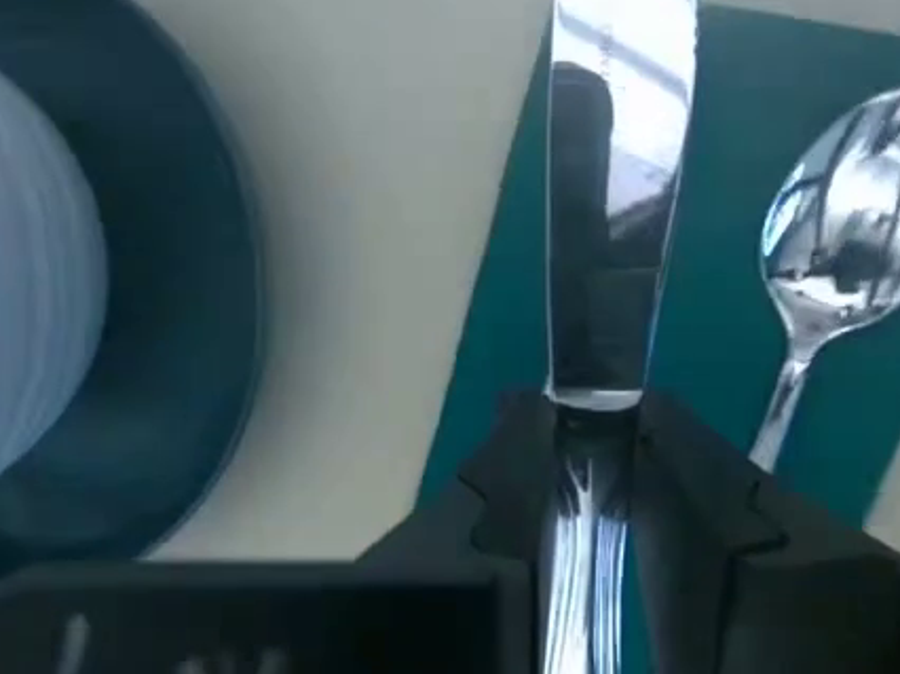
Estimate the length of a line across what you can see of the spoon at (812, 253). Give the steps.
Actual size ≈ 4.1 cm
Edges: (766, 216), (888, 314)
Size in pixels = √((888 − 766)² + (314 − 216)²) = 156 px
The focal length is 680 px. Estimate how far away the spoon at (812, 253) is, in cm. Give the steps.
Distance = focal length × actual size ÷ size in pixels = 680 × 4.1 ÷ 156 = 17.9 cm
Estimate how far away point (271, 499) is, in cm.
23.3
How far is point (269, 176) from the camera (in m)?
0.217
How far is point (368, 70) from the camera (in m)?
0.206
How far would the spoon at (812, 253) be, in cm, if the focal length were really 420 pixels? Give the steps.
Distance = focal length × actual size ÷ size in pixels = 420 × 4.1 ÷ 156 = 11.0 cm
